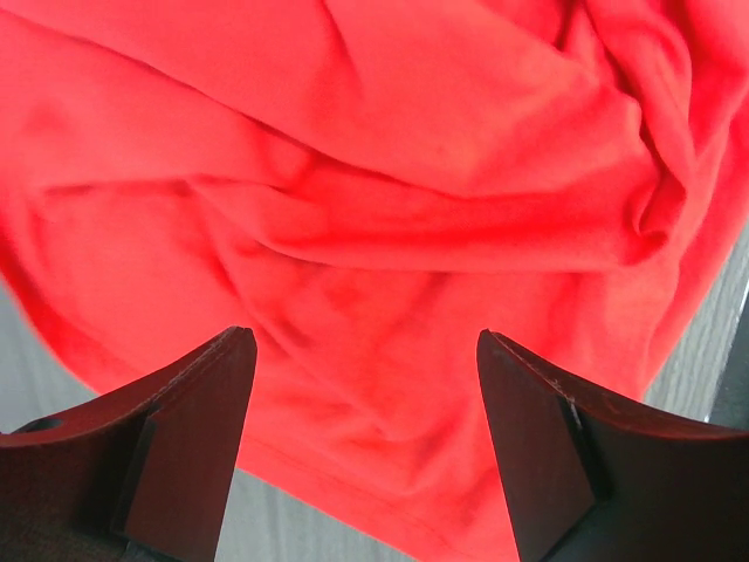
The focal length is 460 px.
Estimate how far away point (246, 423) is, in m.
0.264
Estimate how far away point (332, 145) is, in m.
0.183
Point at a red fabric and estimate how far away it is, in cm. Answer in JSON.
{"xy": [363, 182], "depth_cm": 19.8}
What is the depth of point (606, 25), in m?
0.154
